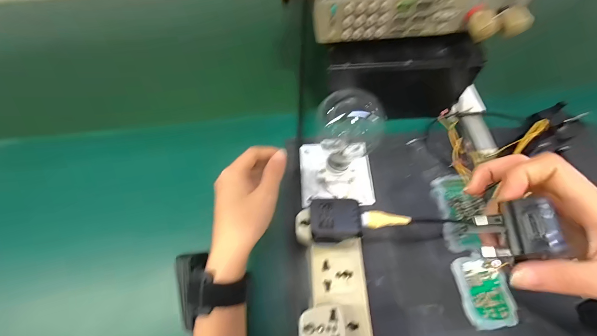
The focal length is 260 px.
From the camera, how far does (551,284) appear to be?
0.155 m

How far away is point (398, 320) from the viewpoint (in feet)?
0.901

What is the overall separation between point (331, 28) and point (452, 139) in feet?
0.690

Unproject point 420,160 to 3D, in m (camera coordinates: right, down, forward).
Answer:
(0.165, -0.009, 0.356)

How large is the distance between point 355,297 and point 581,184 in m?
0.191

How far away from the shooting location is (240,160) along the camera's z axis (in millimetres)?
263

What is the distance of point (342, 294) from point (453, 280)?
0.130m

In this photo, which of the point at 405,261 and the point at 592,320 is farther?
the point at 405,261

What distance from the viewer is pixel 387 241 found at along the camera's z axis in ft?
1.010

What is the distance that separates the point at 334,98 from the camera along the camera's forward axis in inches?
9.77

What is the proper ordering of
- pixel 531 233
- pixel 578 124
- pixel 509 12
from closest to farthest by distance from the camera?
pixel 531 233 → pixel 509 12 → pixel 578 124

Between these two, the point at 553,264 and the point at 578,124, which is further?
the point at 578,124

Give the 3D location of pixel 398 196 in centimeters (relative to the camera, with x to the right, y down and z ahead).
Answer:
(12.8, 3.7, 33.9)

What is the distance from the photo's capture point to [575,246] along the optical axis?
0.538ft

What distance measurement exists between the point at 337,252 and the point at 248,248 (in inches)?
3.95

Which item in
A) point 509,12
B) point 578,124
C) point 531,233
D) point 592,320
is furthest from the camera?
point 578,124

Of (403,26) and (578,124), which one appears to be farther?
(578,124)

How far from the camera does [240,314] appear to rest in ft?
0.765

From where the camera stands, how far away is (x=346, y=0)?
0.252m

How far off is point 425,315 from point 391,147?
20.6cm

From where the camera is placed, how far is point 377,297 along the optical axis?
0.286m

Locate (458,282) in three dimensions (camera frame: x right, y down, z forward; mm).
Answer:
(173, 124, 287)

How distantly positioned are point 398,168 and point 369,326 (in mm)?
196
